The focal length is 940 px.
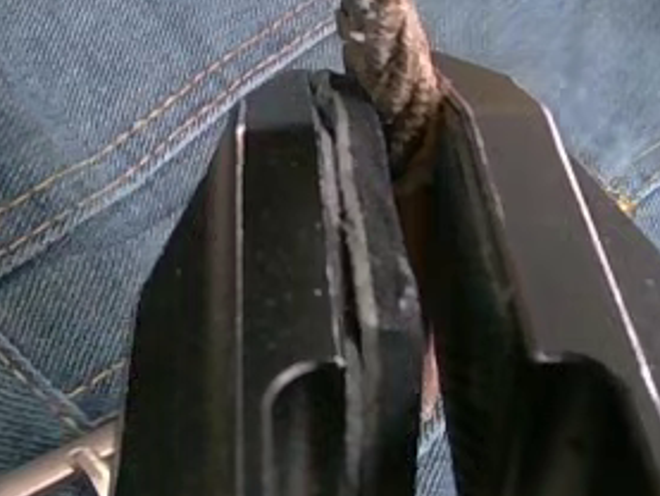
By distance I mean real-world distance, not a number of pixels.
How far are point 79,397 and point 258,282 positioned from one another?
94mm

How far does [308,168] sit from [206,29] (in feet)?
0.421

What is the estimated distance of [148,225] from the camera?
16.6cm

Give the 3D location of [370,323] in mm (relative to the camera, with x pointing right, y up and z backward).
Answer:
(3, -5, -64)

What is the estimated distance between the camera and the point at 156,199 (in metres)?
0.167

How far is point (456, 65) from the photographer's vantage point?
0.272 ft

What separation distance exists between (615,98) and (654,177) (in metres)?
0.025

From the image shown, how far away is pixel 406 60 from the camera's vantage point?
0.078 m

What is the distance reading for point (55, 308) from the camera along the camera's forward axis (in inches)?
5.91

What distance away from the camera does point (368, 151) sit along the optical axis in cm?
7.5

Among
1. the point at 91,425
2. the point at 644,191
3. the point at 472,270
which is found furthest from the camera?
the point at 644,191

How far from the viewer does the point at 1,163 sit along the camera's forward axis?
0.154 meters

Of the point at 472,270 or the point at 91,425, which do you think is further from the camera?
the point at 91,425

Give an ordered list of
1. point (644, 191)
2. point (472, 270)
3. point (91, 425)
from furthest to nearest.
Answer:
point (644, 191), point (91, 425), point (472, 270)

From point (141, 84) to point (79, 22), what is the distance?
0.018 meters

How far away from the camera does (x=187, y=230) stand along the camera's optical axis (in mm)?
69

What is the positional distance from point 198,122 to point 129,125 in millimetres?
15

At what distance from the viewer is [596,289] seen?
0.217ft

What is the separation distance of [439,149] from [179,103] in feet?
0.352

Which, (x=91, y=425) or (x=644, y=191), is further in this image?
(x=644, y=191)

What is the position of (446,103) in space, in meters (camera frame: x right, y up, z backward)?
(0.010, 0.013, -0.080)

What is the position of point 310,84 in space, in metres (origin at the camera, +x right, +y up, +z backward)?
(-0.002, 0.014, -0.080)
